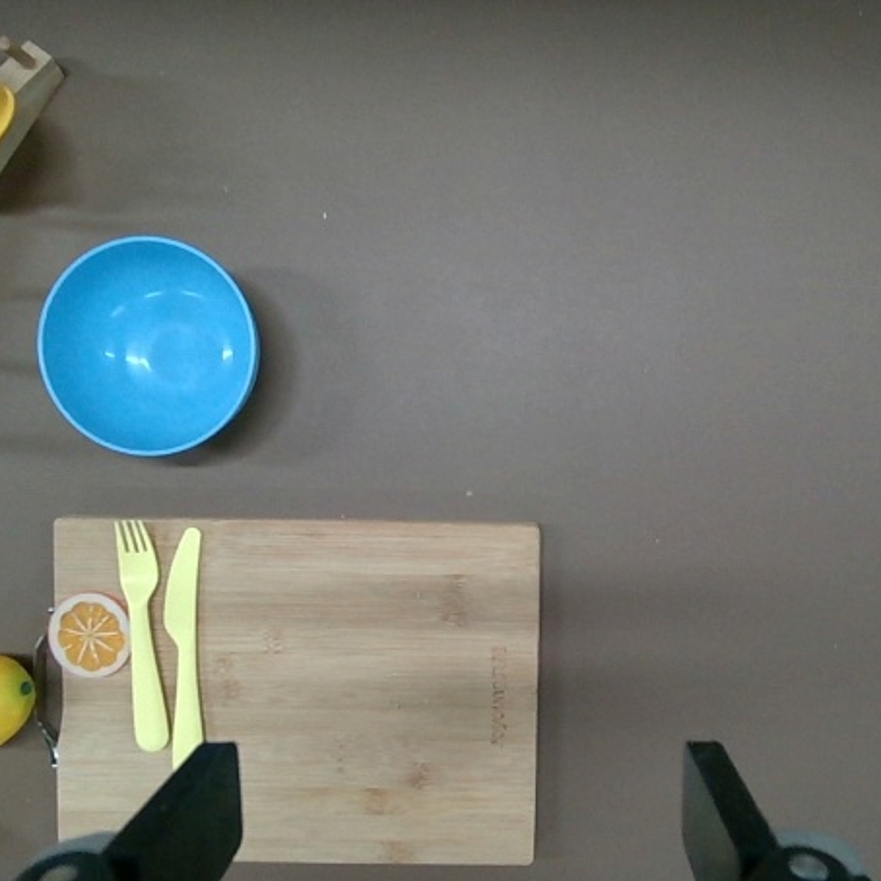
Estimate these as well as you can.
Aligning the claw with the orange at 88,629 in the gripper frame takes 10.8 in to the left and 2.8 in down.
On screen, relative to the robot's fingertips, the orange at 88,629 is higher.
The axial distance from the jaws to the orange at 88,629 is 13.0 in.
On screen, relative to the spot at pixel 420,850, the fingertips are higher.
